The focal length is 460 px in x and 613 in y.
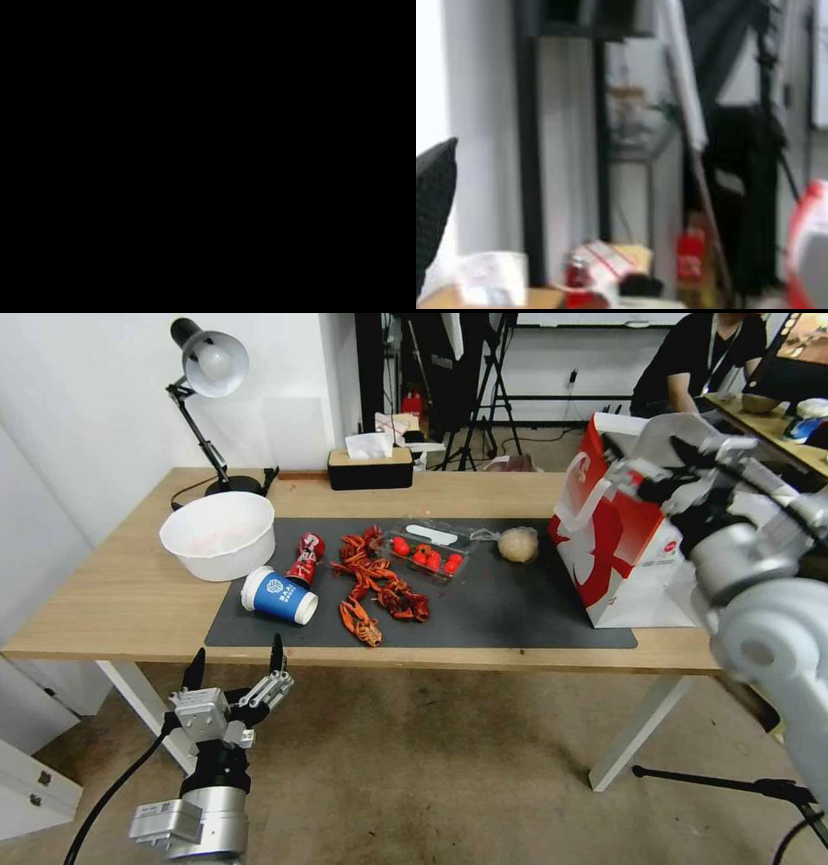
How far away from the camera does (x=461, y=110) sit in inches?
32.19

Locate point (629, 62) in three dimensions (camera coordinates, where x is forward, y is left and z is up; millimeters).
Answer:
(2581, -41, 392)

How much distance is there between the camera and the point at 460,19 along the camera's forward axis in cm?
80.0

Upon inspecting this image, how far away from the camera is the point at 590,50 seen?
4.324 ft

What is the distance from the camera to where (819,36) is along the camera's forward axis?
2.151 meters

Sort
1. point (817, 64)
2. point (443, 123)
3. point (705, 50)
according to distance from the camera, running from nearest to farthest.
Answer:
point (443, 123) < point (705, 50) < point (817, 64)

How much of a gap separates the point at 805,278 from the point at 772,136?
1.595 m

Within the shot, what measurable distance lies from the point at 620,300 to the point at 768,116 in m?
0.860

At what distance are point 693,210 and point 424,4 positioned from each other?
7.098 feet

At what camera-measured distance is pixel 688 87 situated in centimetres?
115.5

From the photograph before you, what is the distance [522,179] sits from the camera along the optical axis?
906mm

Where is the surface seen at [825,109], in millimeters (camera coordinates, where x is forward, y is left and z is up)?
(2203, -970, 162)

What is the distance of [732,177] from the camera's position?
8.297ft

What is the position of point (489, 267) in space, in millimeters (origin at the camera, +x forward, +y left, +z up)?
(735, 215, -136)

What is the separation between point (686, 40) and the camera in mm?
1156

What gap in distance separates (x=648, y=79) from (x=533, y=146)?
174.1 cm

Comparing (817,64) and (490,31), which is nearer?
(490,31)

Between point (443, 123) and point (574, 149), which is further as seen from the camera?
point (574, 149)

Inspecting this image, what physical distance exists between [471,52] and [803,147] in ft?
6.477

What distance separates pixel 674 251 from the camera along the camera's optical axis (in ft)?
8.408

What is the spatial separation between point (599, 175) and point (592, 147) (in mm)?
71

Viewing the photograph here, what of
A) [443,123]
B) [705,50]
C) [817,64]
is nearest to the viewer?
[443,123]
